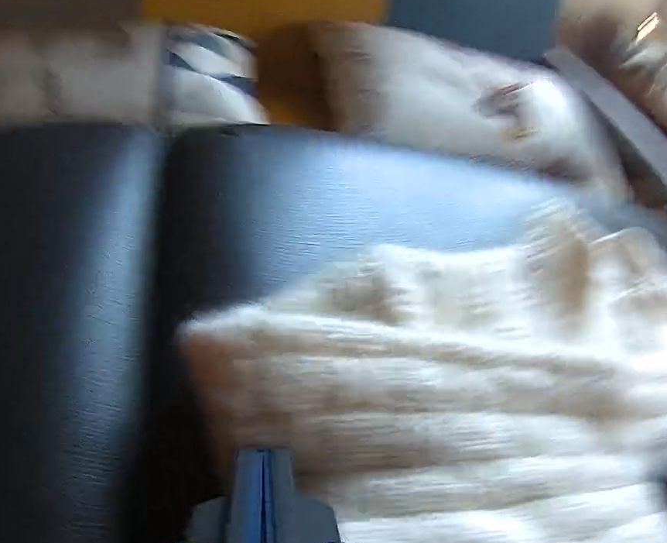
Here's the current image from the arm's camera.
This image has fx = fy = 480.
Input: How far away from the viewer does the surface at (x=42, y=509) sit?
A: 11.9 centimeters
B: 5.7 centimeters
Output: A
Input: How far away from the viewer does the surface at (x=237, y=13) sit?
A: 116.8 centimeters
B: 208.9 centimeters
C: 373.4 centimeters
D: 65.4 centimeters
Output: D
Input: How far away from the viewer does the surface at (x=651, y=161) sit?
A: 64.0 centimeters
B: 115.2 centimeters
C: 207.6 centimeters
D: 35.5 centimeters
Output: A
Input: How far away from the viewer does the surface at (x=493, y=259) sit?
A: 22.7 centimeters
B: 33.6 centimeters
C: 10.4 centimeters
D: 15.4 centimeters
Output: A
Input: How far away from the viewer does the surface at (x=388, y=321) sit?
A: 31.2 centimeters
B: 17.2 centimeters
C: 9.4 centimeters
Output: B
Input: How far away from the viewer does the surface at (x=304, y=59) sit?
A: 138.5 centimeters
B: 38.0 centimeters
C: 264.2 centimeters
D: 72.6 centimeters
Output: D
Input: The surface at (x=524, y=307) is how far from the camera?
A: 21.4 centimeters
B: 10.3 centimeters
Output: A
